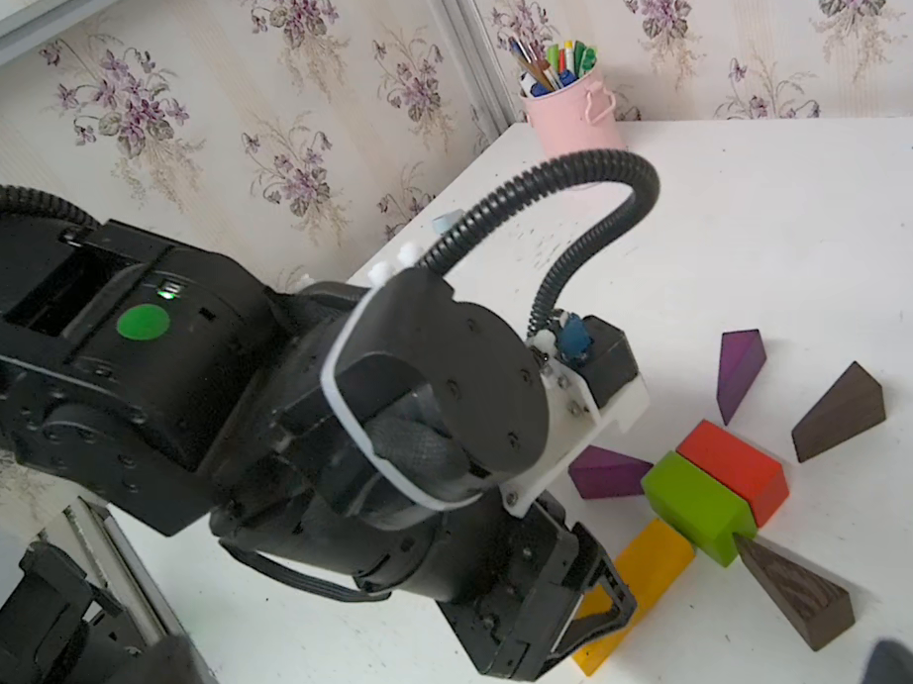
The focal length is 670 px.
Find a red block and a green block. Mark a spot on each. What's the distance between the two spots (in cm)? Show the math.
Red block: pixel (715, 447), depth ≈ 41.4 cm
Green block: pixel (695, 502), depth ≈ 39.3 cm
Offset in the image plane ≈ 3.1 cm
Depth offset = 41.4 − 39.3 = 2.1 cm
Total distance = √(offset in the image plane² + depth offset²) = √(3.1² + 2.1²) = 3.7 cm
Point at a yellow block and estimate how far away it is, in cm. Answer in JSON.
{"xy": [656, 559], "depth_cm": 39.5}
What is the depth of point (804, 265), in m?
0.543
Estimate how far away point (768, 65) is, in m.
0.740
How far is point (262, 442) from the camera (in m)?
0.214
